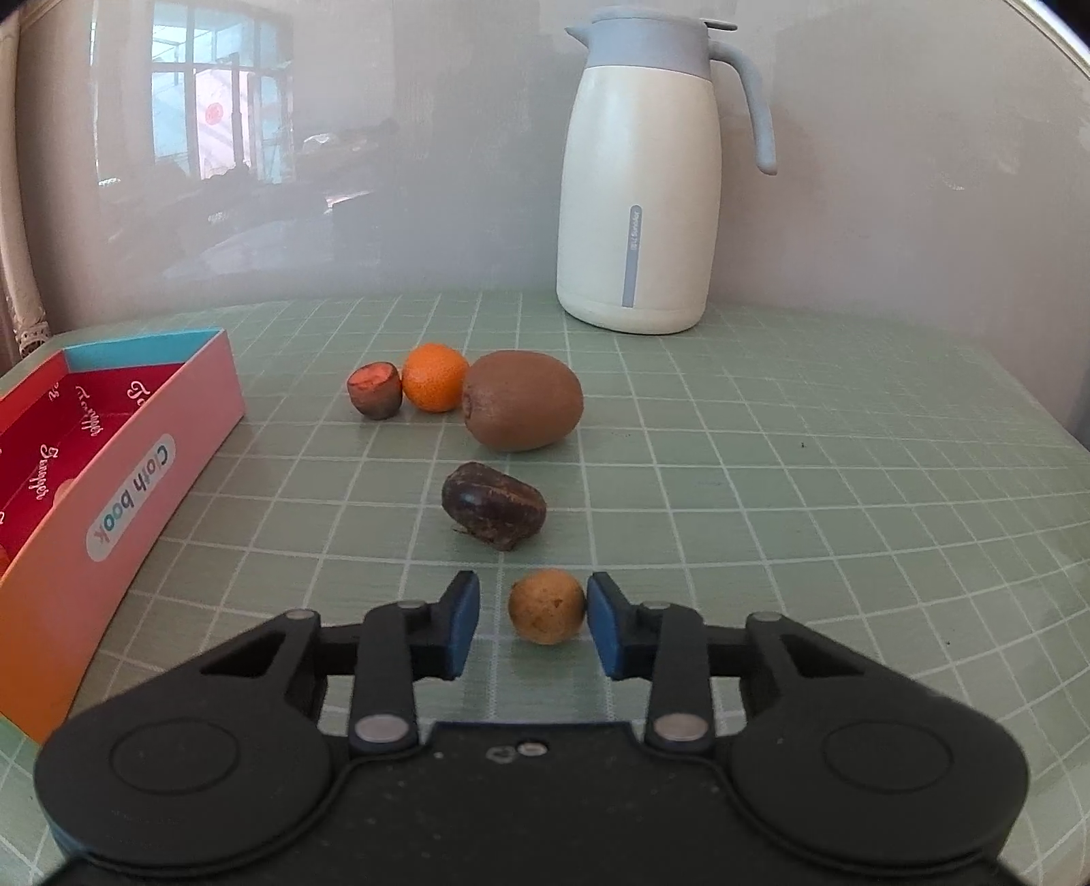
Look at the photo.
(1) Edge to edge, how wide is the kiwi at [520, 398]? Round it. Tell me briefly.
Solution: In reality, the kiwi at [520, 398] is 0.06 meters wide.
(2) Give the depth of the kiwi at [520, 398] relative to the camera. Round it. Tell me briefly.
Solution: The z-distance from the camera to the kiwi at [520, 398] is 0.23 meters.
